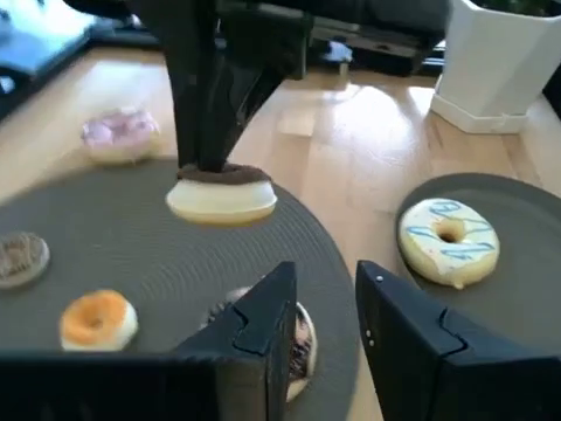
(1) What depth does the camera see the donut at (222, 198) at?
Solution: 160 millimeters.
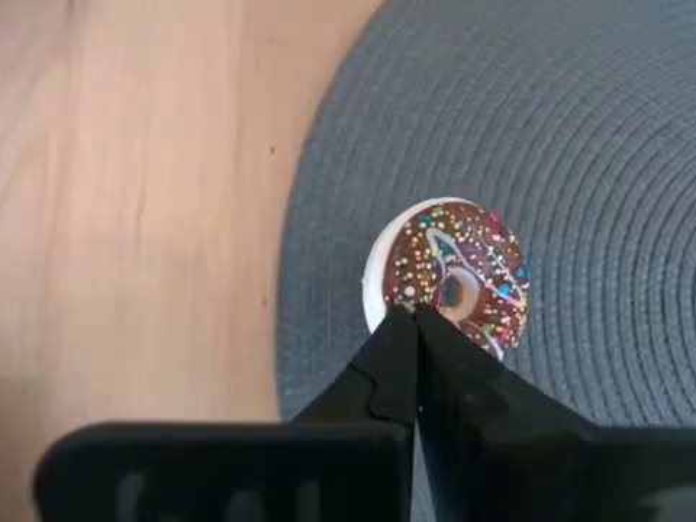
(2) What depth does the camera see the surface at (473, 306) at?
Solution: 124 millimeters.
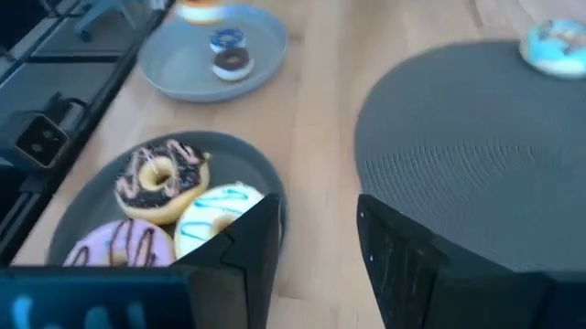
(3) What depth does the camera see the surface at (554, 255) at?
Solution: 225 millimeters.
